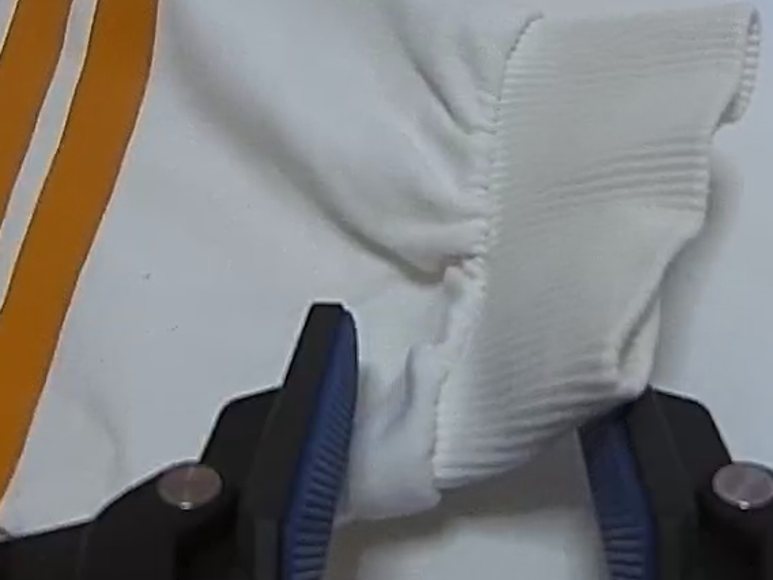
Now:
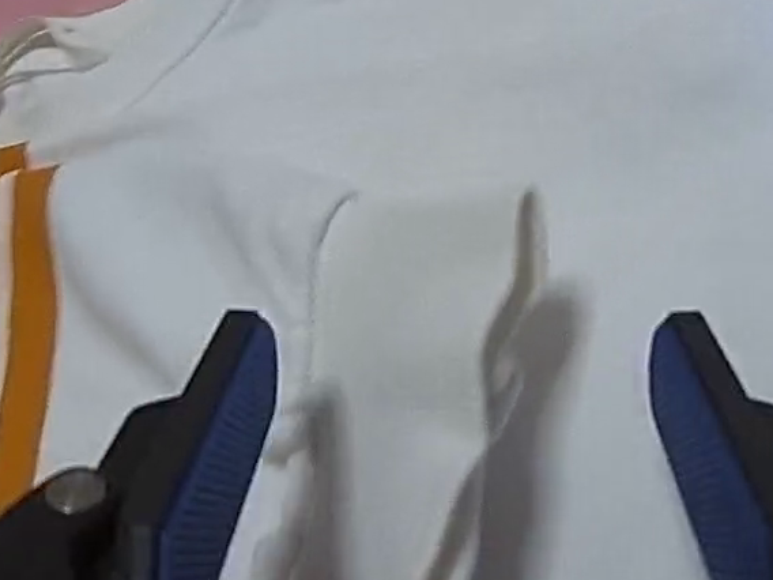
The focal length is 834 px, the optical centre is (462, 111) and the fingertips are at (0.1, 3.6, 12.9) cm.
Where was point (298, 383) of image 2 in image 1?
[477, 190]
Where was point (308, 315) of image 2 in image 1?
[491, 122]
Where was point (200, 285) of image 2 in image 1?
[352, 85]
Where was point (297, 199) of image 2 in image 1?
[485, 8]
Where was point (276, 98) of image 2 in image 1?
out of view
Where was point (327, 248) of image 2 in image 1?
[516, 60]
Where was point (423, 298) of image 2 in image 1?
[632, 105]
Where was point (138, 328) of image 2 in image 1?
[263, 118]
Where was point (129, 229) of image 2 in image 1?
[267, 14]
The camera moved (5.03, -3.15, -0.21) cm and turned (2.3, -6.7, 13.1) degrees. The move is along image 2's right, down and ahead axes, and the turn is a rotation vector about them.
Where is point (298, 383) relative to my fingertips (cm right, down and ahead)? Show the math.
Match in image 1: (477, 190)
Lens distortion: large, but it mostly cancels out here
With the camera's turn undone = (477, 190) rotated by (-2.3, 6.7, -13.1) degrees = (596, 208)
Disparity in x = 596 - 298 = 298 px
Pixels from centre = 596 - 462 = 134 px
Depth = (focal length × move right - pixels from centre × move ahead) / disparity = (834 × 5.03 - 134 × (-0.21)) / 298 = (4195.02 - (-28.14)) / 298 = 4223.16 / 298 = 14.2 cm
Right of the camera ≈ -2.9 cm
Down from the camera ≈ 4.9 cm
From the fingertips = (right, down, depth) - fingertips = (-2.9, 4.9, 14.2) - (0.1, 3.6, 12.9) = (-3.0, 1.3, 1.3) cm
If I closed now, would that point be between the fingertips? maybe
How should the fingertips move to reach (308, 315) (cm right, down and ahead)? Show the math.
Match in image 1: (491, 122)
Lens distortion: small
With the camera's turn undone = (491, 122) rotated by (-2.3, 6.7, -13.1) degrees = (594, 137)
Disparity in x = 594 - 308 = 286 px
Pixels from centre = 594 - 462 = 132 px
Depth = (focal length × move right - pixels from centre × move ahead) / disparity = (834 × 5.03 - 132 × (-0.21)) / 286 = (4195.02 - (-27.72)) / 286 = 4222.74 / 286 = 14.8 cm
Right of the camera = (x - centre x) × depth / focal length = (308 - 462) × 14.8 / 834 = -2.7 cm
Down from the camera = (y - centre y) × depth / focal length = (315 - 111) × 14.8 / 834 = 3.6 cm
From the fingertips = (right, down, depth) - fingertips = (-2.7, 3.6, 14.8) - (0.1, 3.6, 12.9) = (-2.8, 0.0, 1.9) cm
If I closed now, would that point be between the fingertips? no
